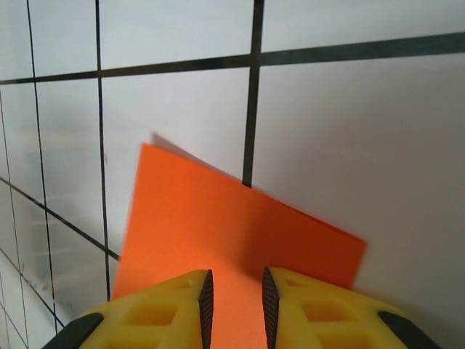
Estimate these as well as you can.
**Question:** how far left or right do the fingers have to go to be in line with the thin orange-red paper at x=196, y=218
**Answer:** left 0.6 inches

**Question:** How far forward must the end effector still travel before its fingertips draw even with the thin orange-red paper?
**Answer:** 1.0 inches

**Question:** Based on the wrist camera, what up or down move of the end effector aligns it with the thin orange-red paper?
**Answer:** up 0.3 inches

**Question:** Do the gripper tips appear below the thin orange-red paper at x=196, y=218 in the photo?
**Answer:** yes

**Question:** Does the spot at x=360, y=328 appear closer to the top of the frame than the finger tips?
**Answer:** no

